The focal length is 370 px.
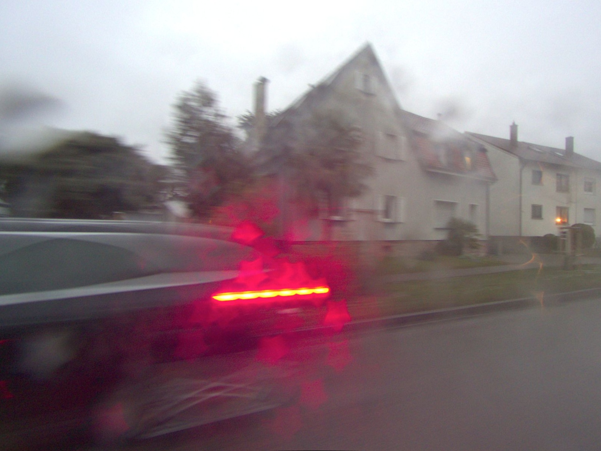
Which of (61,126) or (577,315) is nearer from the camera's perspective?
(577,315)

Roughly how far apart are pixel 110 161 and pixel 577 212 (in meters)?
37.8

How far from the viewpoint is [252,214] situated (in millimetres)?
12433

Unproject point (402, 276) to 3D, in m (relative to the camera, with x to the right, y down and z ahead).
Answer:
(3.20, 1.51, 11.37)

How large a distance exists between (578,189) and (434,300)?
113 feet

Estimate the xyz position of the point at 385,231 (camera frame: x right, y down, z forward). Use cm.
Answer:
(405, 26, 1741)

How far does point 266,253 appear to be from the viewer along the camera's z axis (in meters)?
3.24

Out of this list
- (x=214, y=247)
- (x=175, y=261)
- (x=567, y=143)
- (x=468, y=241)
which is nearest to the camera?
(x=175, y=261)

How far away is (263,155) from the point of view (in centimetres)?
1706

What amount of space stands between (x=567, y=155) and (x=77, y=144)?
54.4 feet

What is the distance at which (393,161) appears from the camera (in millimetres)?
17644

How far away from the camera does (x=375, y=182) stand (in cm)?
1696

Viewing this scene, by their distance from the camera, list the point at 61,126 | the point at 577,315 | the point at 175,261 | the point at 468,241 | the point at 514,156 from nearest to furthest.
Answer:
the point at 175,261, the point at 577,315, the point at 61,126, the point at 468,241, the point at 514,156

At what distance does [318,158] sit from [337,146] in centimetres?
87

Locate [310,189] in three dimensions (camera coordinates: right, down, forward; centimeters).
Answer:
(41, -130, 1409)

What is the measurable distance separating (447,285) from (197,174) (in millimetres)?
9480

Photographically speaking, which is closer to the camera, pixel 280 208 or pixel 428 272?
pixel 428 272

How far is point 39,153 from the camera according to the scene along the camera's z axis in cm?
914

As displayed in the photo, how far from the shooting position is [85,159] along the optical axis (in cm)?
968

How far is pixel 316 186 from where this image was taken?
49.2 ft

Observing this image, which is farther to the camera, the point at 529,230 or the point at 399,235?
the point at 529,230

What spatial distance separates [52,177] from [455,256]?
1534cm

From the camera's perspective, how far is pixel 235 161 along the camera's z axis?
14434 mm
